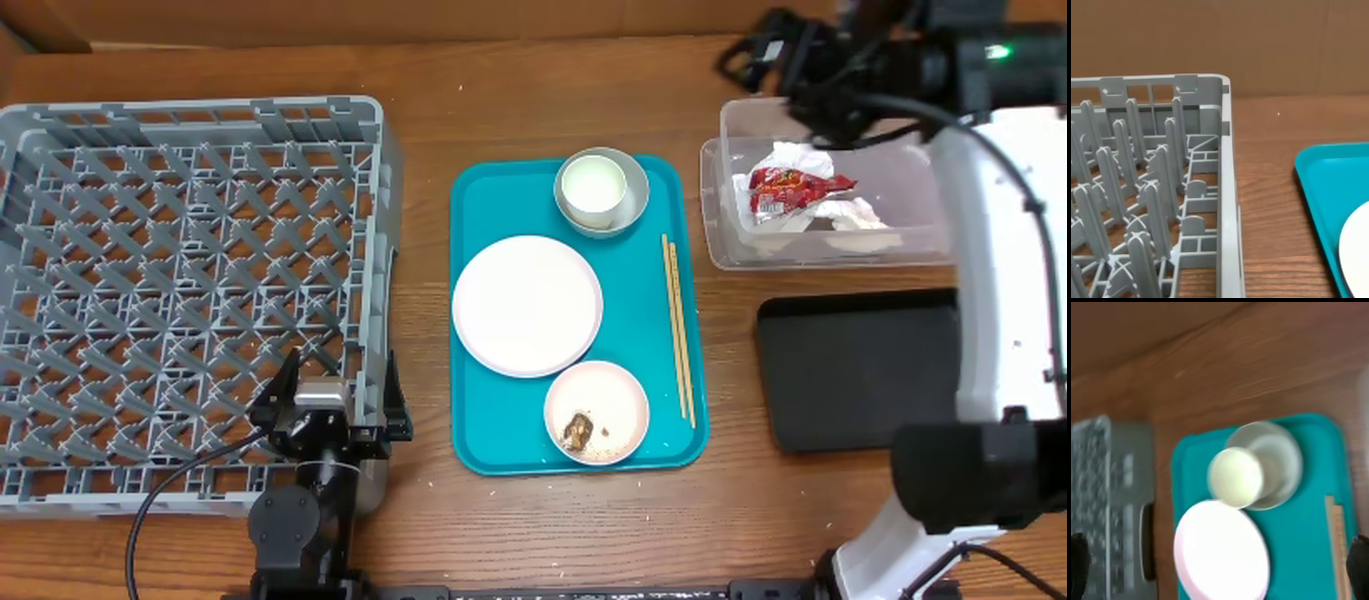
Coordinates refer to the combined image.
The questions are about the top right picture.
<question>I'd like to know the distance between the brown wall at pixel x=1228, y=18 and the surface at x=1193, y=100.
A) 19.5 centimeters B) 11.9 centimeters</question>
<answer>A)</answer>
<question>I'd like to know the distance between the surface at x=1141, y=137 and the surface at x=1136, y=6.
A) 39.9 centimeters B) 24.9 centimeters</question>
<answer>B)</answer>
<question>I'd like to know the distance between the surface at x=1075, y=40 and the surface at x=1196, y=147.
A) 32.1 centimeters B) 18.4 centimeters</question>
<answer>A)</answer>
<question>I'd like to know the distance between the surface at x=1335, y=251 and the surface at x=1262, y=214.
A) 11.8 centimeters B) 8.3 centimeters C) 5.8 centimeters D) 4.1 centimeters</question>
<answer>B)</answer>
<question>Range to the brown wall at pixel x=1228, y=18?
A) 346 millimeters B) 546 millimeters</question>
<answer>B)</answer>
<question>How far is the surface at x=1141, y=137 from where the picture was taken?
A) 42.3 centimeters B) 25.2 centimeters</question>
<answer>A)</answer>
